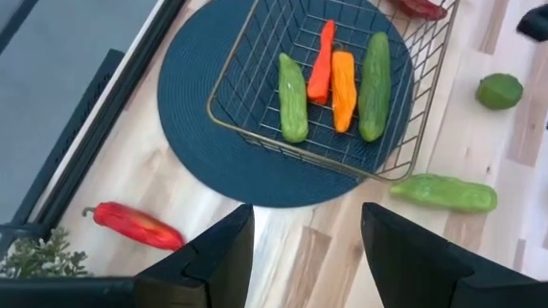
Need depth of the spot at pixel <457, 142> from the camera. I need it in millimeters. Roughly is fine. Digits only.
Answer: 431
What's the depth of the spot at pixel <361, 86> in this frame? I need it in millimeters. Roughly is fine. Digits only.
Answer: 432
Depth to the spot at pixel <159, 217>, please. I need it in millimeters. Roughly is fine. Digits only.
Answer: 428
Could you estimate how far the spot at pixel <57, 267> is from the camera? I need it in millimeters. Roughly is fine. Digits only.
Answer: 283
